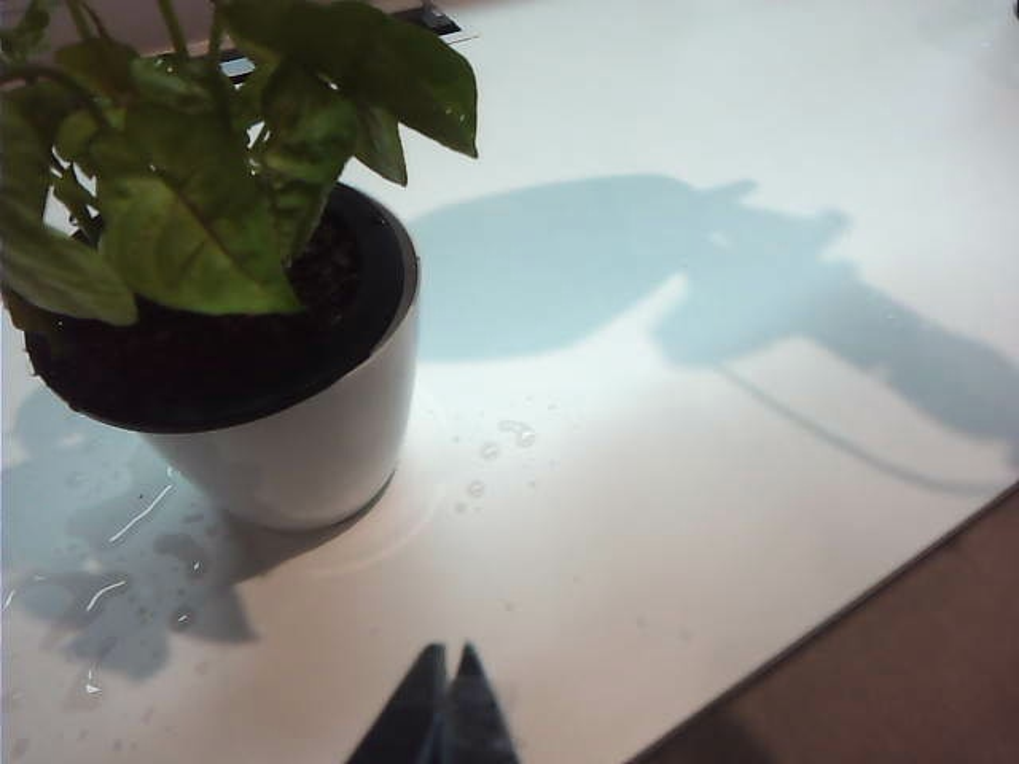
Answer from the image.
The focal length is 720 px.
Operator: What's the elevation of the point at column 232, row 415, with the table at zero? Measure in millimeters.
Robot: 128 millimetres.
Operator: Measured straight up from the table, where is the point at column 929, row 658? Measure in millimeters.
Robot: 0 millimetres.
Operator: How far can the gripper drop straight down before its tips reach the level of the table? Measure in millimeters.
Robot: 224 millimetres.
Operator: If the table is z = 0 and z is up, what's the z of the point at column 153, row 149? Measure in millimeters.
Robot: 221 millimetres.
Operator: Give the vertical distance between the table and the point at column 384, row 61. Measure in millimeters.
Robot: 218 millimetres.
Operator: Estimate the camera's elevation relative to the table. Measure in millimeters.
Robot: 322 millimetres.
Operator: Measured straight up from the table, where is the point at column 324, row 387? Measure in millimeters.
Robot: 128 millimetres.
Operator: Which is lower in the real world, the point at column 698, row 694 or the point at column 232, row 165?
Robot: The point at column 698, row 694.
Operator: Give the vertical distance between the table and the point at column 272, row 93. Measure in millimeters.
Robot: 214 millimetres.
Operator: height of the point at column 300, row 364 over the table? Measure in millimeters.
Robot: 129 millimetres.
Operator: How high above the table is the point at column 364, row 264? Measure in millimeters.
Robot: 130 millimetres.
